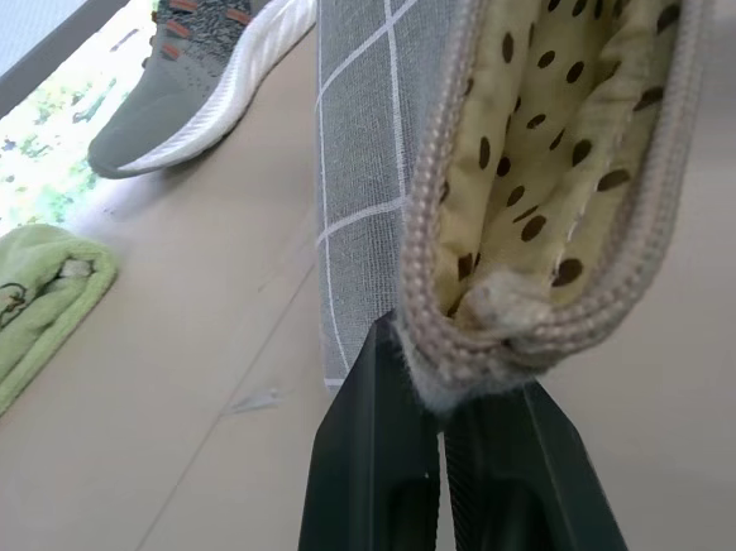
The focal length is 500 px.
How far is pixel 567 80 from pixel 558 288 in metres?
0.035

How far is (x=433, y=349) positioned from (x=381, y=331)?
0.043 feet

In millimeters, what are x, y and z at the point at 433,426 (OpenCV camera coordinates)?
(8, 19, 63)

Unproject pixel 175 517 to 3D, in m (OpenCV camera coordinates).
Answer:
(-0.066, 0.083, 0.169)

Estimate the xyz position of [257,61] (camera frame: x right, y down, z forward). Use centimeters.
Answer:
(-8.6, -16.8, 39.2)

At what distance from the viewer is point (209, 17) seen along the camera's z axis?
37.3 cm

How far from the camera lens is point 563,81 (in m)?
0.074

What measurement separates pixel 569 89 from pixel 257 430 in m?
0.144

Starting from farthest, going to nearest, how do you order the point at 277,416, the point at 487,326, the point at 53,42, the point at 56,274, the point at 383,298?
the point at 53,42 > the point at 56,274 > the point at 277,416 > the point at 383,298 > the point at 487,326

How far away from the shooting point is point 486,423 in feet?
0.204

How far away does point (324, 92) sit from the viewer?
0.463 ft

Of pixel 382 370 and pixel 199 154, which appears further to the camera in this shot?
pixel 199 154

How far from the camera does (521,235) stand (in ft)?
0.219

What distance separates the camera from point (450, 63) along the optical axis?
6.9cm

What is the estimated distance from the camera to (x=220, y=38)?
1.245 feet

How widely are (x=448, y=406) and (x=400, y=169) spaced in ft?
0.198

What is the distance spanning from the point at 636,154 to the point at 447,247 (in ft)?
0.085

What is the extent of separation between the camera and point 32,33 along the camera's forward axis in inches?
21.48

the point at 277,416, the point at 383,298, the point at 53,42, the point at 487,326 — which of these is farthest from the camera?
the point at 53,42

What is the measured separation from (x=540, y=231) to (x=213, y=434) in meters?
0.156

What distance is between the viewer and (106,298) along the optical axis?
0.312 metres

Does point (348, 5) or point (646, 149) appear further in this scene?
point (348, 5)

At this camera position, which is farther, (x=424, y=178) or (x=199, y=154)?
(x=199, y=154)
